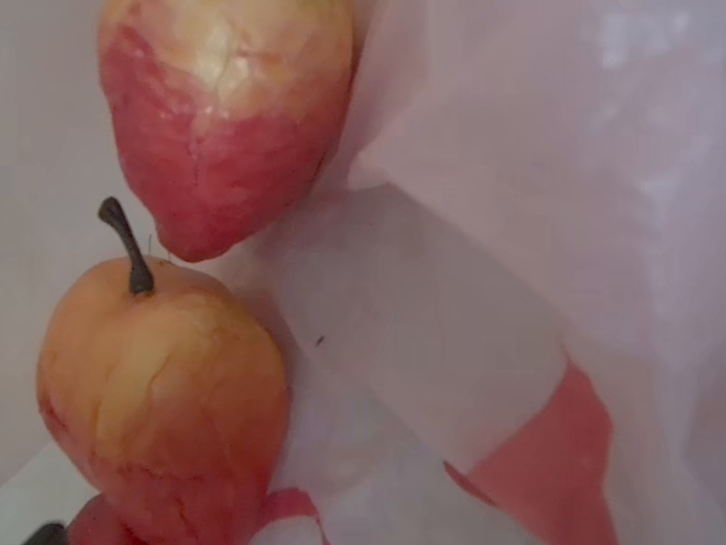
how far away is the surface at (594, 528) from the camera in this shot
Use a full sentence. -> Measured from the camera, the surface at (594, 528) is 0.112 m away.
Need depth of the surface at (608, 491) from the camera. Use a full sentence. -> Measured from the camera, the surface at (608, 491) is 0.113 m away.
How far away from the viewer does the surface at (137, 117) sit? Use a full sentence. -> The surface at (137, 117) is at a depth of 0.096 m.
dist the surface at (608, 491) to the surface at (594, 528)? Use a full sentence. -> The real-world distance between the surface at (608, 491) and the surface at (594, 528) is approximately 0.006 m.
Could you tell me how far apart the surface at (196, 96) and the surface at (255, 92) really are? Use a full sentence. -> The distance from the surface at (196, 96) to the surface at (255, 92) is 0.009 m.
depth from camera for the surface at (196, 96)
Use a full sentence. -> Relative to the camera, the surface at (196, 96) sits at a depth of 0.093 m.
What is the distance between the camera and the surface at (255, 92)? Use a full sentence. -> In camera coordinates, the surface at (255, 92) has a depth of 0.094 m.
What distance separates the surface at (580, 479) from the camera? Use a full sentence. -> The surface at (580, 479) has a depth from the camera of 0.115 m.
